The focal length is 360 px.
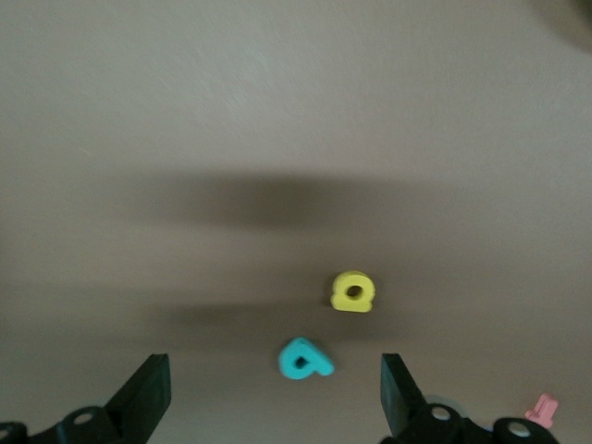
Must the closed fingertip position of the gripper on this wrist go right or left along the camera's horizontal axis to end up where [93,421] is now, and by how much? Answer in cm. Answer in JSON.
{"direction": "left", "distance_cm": 4.8}

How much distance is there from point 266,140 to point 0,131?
141 mm

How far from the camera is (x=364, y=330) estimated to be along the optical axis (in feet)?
0.79

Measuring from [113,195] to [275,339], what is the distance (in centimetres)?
13.2

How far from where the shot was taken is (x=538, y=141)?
21.8 cm

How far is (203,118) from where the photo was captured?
0.20 metres

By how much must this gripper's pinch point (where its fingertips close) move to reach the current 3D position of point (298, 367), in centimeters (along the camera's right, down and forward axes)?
(1.0, 3.1, 7.1)

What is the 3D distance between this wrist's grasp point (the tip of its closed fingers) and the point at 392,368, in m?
0.06

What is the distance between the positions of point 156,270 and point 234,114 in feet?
0.34

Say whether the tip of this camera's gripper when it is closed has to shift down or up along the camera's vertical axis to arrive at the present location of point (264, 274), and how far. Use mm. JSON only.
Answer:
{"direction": "up", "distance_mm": 32}

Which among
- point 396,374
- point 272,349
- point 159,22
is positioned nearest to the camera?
point 396,374

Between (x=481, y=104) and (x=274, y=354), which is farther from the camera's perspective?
(x=274, y=354)

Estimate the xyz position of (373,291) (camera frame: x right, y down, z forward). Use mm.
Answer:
(47, 42, 228)

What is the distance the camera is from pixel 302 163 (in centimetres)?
20.8

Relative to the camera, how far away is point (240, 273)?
22.1cm

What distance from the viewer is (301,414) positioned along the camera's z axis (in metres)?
0.25

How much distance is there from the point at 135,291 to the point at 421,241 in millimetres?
180

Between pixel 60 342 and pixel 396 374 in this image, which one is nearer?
pixel 396 374

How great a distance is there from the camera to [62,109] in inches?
7.45

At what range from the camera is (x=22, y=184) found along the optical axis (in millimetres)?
196

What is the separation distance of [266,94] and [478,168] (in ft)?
0.44

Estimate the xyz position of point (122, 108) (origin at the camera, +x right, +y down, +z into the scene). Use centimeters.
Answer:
(-9.5, -6.3, 19.2)

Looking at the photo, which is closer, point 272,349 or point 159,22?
point 159,22

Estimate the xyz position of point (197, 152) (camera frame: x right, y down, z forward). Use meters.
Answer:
(-0.057, -0.042, 0.201)

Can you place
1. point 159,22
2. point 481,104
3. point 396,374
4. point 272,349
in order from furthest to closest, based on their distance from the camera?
point 272,349
point 481,104
point 159,22
point 396,374

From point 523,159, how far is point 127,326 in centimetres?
26.7

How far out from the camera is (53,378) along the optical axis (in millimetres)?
226
